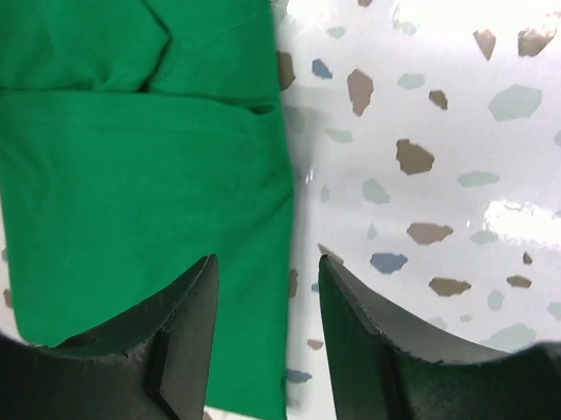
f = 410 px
How much reach is still needed along the approach axis to get level with the green cloth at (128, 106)? About 0.113 metres.
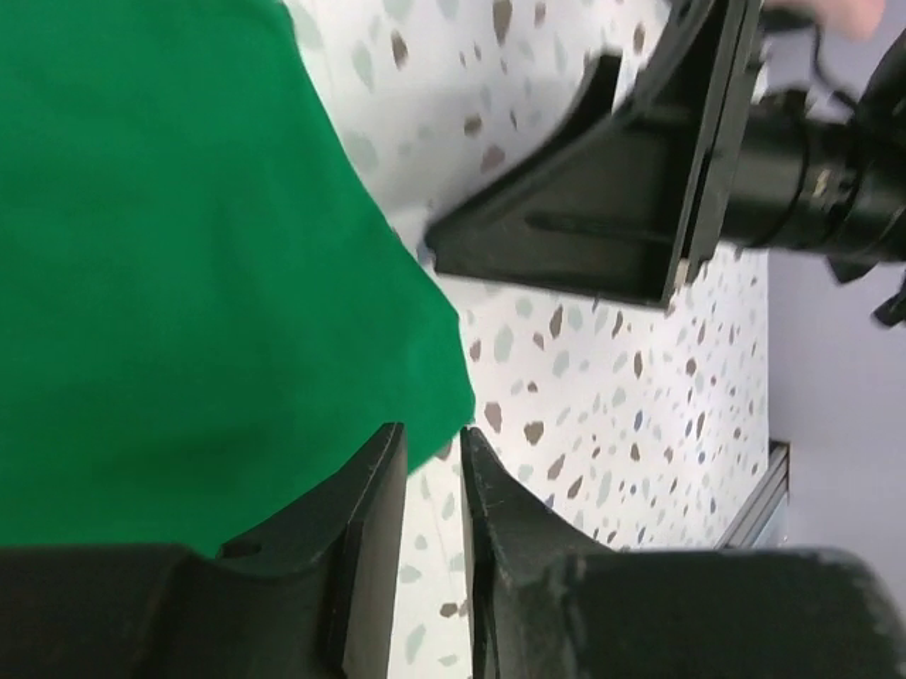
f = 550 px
How much reach is still needed along the approach axis to get level with the green cloth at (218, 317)? About 0.048 metres.
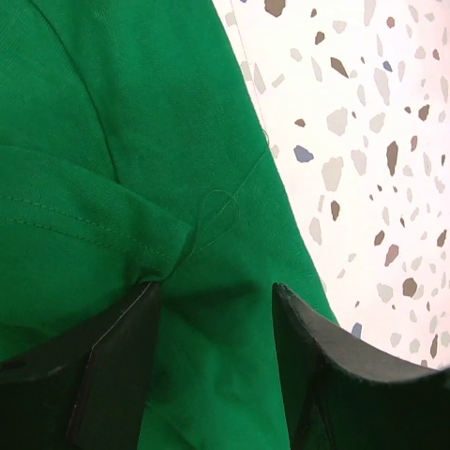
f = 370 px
How much reach is still needed along the approach axis to get level with the green cloth at (100, 159)? About 0.024 metres.
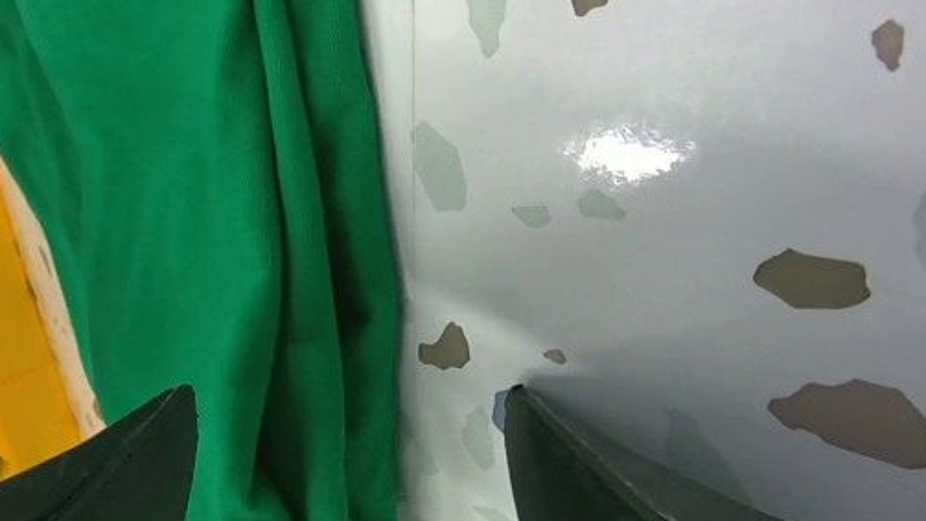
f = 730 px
How much reach is still needed along the approach axis to get level with the green cloth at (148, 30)? About 0.075 metres.
